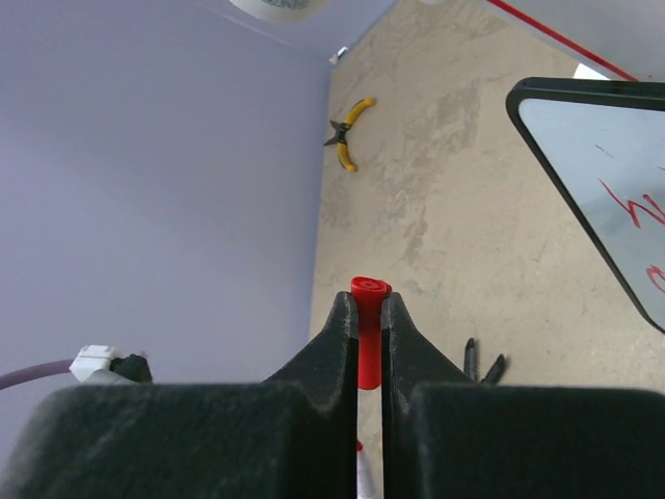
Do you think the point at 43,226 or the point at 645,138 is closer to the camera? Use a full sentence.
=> When the point at 43,226 and the point at 645,138 are compared by distance to the camera, the closer is the point at 645,138.
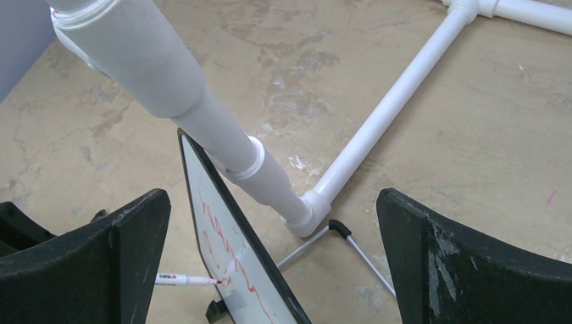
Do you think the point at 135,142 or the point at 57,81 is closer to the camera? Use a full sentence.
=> When the point at 135,142 and the point at 57,81 are compared by distance to the camera, the closer is the point at 135,142.
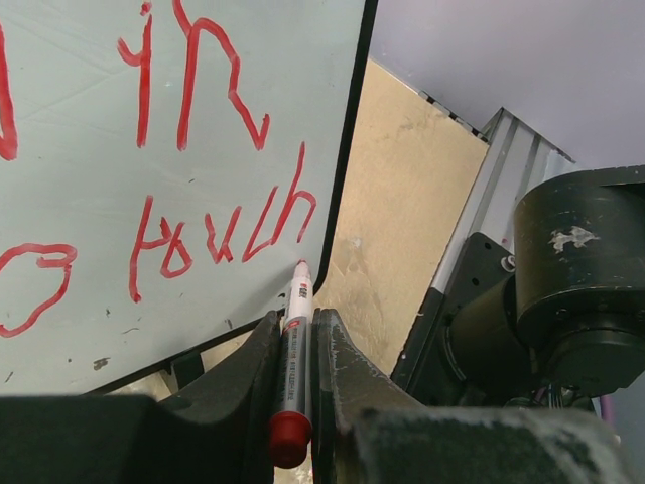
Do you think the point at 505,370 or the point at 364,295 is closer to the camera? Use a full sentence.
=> When the point at 505,370 and the point at 364,295 are compared by distance to the camera, the closer is the point at 505,370.
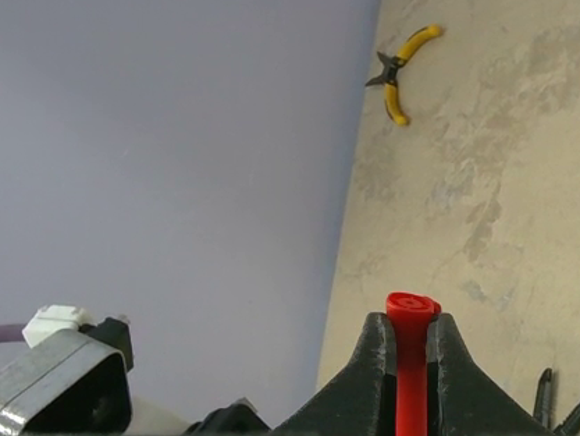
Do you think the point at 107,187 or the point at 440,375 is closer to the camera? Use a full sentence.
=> When the point at 107,187 and the point at 440,375 are compared by distance to the camera, the closer is the point at 440,375.
